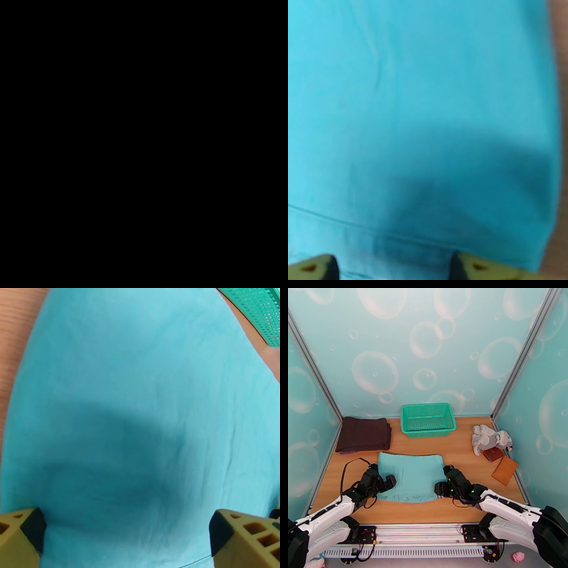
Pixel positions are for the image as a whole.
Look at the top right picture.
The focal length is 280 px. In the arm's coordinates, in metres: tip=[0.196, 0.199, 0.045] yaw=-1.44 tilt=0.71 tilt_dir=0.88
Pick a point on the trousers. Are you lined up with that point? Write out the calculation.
Trousers: pixel (368, 87)
Going straight down, the gripper lands at: (435, 240)
Error right in the picture ≈ -0.032 m
Error up in the picture ≈ 0.070 m
Picture right, in the arm's axes = (cos(yaw), sin(yaw)) = (cos(-1.44), sin(-1.44)) = (0.130, -0.991)
Picture up, in the arm's axes = (-sin(yaw), cos(yaw)) = (0.991, 0.130)
Move = error right × picture right + error up × picture up = -0.032 × (0.130, -0.991) + 0.070 × (0.991, 0.130) = (0.065, 0.041) m
New position = tip + move = (0.196, 0.199) + (0.065, 0.041) = (0.261, 0.240) m
Length of the move = √(0.065² + 0.041²) = 0.077 m
Lined up (within 0.02 m)? 0.077 ≥ 0.02, so no
